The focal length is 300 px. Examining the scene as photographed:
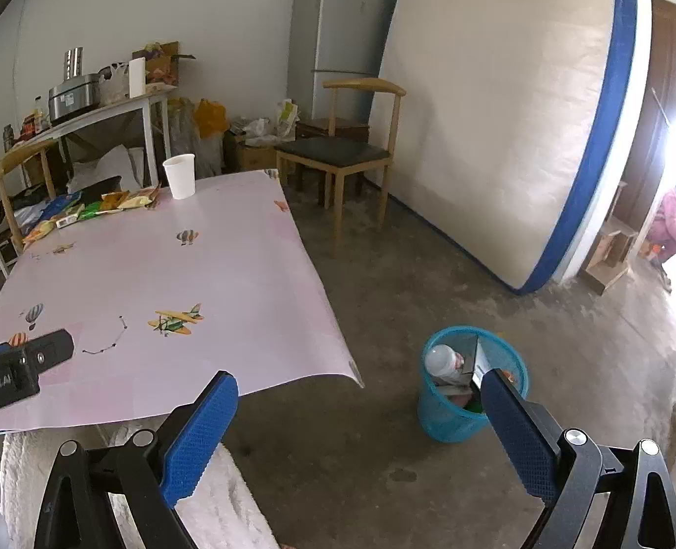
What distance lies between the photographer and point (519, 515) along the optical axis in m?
0.442

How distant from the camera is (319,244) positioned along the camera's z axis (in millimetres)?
1315

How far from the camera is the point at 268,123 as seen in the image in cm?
172.7

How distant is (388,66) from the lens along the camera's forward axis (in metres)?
1.542

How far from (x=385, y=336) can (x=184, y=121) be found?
5.361ft

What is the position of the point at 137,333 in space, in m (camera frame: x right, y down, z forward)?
(-0.225, 0.061, 0.278)

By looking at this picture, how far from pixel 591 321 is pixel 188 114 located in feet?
7.904

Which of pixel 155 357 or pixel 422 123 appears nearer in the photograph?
pixel 155 357

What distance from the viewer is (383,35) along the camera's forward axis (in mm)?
1590

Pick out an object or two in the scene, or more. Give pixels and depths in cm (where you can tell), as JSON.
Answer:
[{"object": "white paper cup", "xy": [180, 176], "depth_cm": 54.1}, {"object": "person", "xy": [673, 224]}, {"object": "blue mesh trash basket", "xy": [471, 386]}, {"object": "wooden chair", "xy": [348, 150], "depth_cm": 115.9}, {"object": "mattress", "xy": [505, 130], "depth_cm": 98.6}, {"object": "pink table", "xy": [235, 273], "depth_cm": 36.9}]

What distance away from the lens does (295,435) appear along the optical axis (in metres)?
0.640

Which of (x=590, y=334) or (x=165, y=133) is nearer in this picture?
(x=590, y=334)

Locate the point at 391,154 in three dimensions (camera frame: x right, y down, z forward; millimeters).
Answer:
(217, -506, 1186)

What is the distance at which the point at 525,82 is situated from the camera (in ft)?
2.744

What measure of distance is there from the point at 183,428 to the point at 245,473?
64.7cm

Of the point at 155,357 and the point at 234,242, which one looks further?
the point at 234,242

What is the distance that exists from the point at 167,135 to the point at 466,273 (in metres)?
1.731

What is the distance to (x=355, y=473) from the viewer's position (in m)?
0.571
